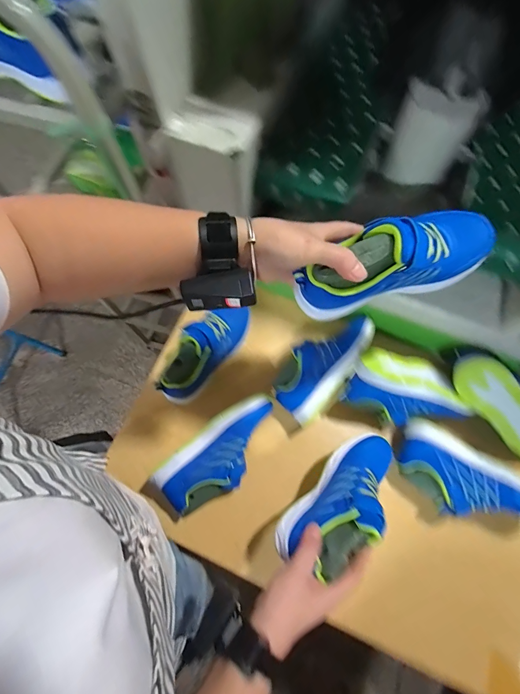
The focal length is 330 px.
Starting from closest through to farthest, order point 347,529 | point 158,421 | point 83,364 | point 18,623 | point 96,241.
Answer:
point 18,623 < point 96,241 < point 347,529 < point 158,421 < point 83,364

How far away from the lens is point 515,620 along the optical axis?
495 mm

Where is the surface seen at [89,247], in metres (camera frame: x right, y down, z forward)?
(-0.145, -0.085, 0.282)

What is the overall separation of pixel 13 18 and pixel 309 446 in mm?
636

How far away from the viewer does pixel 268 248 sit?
0.318 m

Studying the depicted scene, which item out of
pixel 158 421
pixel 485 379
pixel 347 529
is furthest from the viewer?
pixel 158 421

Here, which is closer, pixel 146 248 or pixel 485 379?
pixel 146 248

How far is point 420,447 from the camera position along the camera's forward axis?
20.57 inches

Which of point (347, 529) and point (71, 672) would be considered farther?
point (347, 529)

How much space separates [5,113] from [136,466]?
1.716ft

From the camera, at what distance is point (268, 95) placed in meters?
0.433

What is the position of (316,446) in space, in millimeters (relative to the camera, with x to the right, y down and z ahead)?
(99, 174, 576)

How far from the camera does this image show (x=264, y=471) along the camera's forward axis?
0.570 m

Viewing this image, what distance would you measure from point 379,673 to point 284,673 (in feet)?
1.009

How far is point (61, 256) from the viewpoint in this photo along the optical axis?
11.05 inches

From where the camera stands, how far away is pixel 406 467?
0.526 meters

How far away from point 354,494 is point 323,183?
425 millimetres

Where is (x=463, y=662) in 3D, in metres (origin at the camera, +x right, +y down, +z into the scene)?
(0.285, 0.442, 0.463)

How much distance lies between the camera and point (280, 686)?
3.579ft

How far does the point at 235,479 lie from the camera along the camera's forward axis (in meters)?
0.515

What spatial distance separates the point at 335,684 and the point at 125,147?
160.1 centimetres

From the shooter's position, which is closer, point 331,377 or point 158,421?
point 331,377

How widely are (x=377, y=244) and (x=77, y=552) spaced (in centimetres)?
33.4
